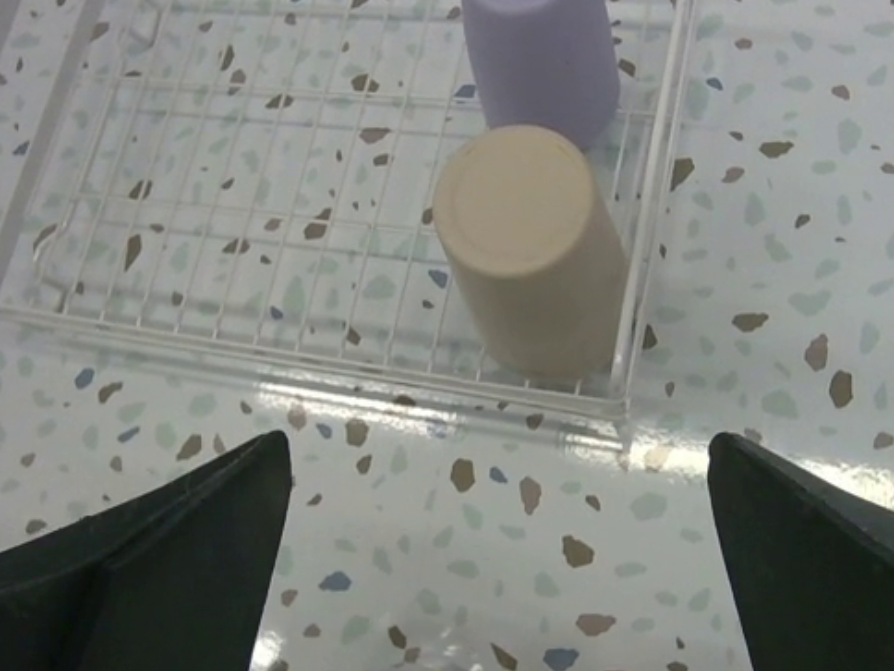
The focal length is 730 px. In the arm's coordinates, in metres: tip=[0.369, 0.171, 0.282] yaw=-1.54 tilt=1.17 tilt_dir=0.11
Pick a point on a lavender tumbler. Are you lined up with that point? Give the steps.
Lavender tumbler: pixel (532, 2)
Going straight down, the gripper lands at: (593, 529)
Gap right in the image: about -0.007 m
Gap up in the image: about 0.209 m
Image right, in the arm's axes = (cos(yaw), sin(yaw)) = (cos(-1.54), sin(-1.54)) = (0.031, -1.000)
Image up, in the arm's axes = (-sin(yaw), cos(yaw)) = (1.000, 0.031)
Move = gap right * image right + gap up * image up = -0.007 * (0.031, -1.000) + 0.209 * (1.000, 0.031) = (0.209, 0.013) m
New position = tip + move = (0.369, 0.171) + (0.209, 0.013) = (0.578, 0.184) m
Length of the move = sqrt(0.209^2 + 0.013^2) = 0.209 m
Lined up (within 0.02 m)? 0.209 >= 0.02, so no
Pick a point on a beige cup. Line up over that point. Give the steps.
Beige cup: pixel (523, 224)
Going straight down, the gripper lands at: (593, 529)
Gap right in the image: about -0.008 m
Gap up in the image: about 0.095 m
Image right, in the arm's axes = (cos(yaw), sin(yaw)) = (cos(-1.54), sin(-1.54)) = (0.031, -1.000)
Image up, in the arm's axes = (-sin(yaw), cos(yaw)) = (1.000, 0.031)
Move = gap right * image right + gap up * image up = -0.008 * (0.031, -1.000) + 0.095 * (1.000, 0.031) = (0.095, 0.011) m
New position = tip + move = (0.369, 0.171) + (0.095, 0.011) = (0.464, 0.182) m
Length of the move = sqrt(0.095^2 + 0.011^2) = 0.096 m
Lined up before moving (within 0.02 m)? 0.096 >= 0.02, so no
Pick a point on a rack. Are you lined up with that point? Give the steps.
Rack: pixel (250, 117)
Going straight down, the gripper lands at: (593, 529)
Gap right in the image: about -0.226 m
Gap up in the image: about 0.280 m
Image right, in the arm's axes = (cos(yaw), sin(yaw)) = (cos(-1.54), sin(-1.54)) = (0.031, -1.000)
Image up, in the arm's axes = (-sin(yaw), cos(yaw)) = (1.000, 0.031)
Move = gap right * image right + gap up * image up = -0.226 * (0.031, -1.000) + 0.280 * (1.000, 0.031) = (0.273, 0.235) m
New position = tip + move = (0.369, 0.171) + (0.273, 0.235) = (0.642, 0.406) m
Length of the move = sqrt(0.273^2 + 0.235^2) = 0.360 m
Lined up (within 0.02 m)? 0.360 >= 0.02, so no
